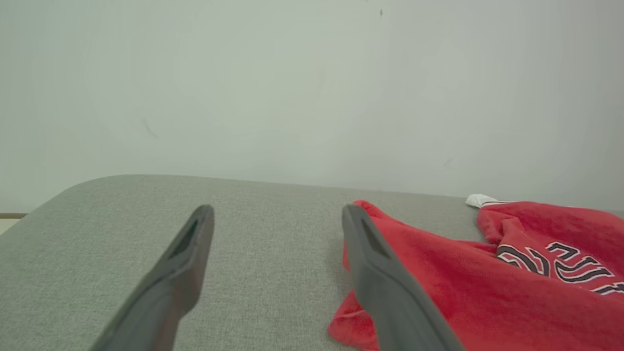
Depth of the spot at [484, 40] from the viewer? 54.5 cm.
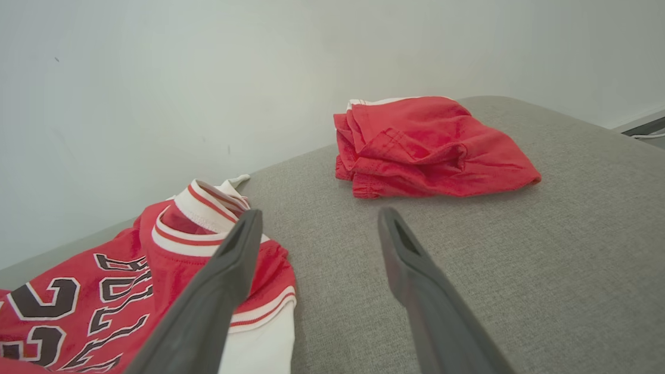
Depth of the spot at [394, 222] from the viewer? 9.9 cm.
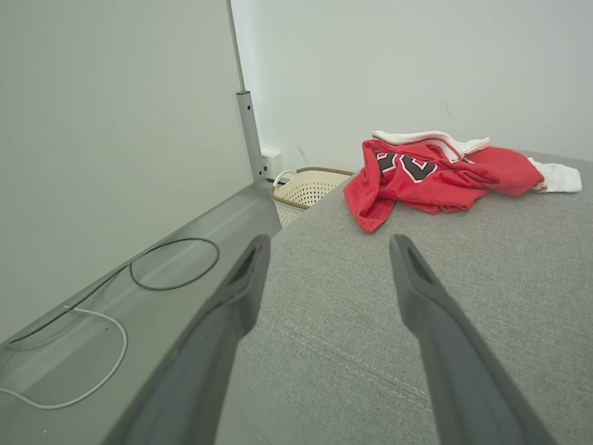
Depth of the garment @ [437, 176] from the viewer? 31.0 cm.
